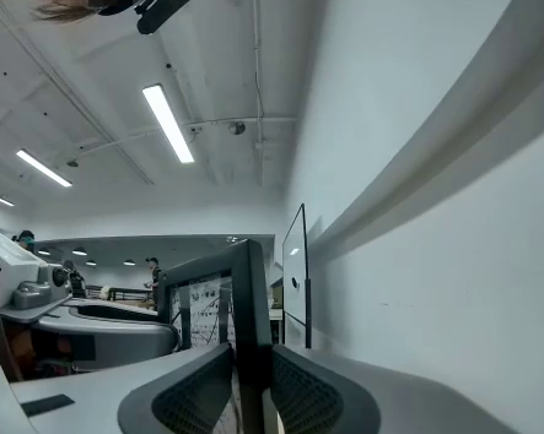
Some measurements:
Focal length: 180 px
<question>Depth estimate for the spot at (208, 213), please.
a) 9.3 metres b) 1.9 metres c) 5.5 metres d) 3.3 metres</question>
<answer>d) 3.3 metres</answer>
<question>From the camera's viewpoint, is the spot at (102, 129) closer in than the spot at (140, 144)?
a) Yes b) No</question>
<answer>a) Yes</answer>
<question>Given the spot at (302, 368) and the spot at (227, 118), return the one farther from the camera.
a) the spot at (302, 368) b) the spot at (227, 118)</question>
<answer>b) the spot at (227, 118)</answer>
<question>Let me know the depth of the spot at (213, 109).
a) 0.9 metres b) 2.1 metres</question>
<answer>b) 2.1 metres</answer>
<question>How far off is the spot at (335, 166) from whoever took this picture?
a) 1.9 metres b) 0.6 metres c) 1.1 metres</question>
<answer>c) 1.1 metres</answer>
